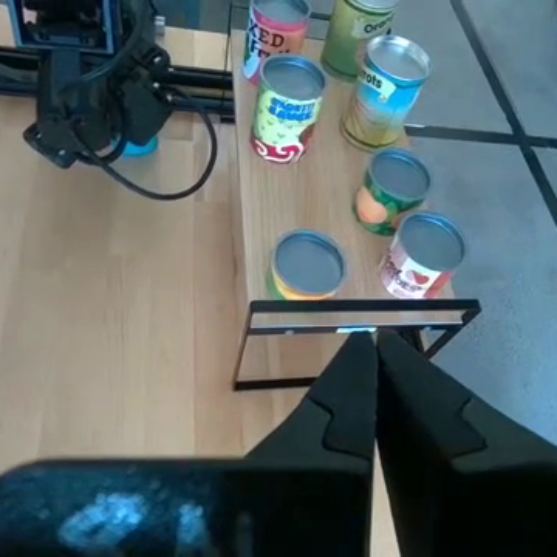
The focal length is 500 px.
**Sorting by position in the frame with the highest in the image listed first, which of the green can at 392,194 or the red can at 268,39 comes first? Format: JSON**
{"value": "the red can"}

**Is the green can at 392,194 lost if only the left half of the frame is kept? Format: JSON**
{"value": "yes"}

**To bring the green can at 392,194 horizontally closer to the red can at 268,39, is moving it leftward in the image the wrong way? Format: JSON**
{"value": "no"}

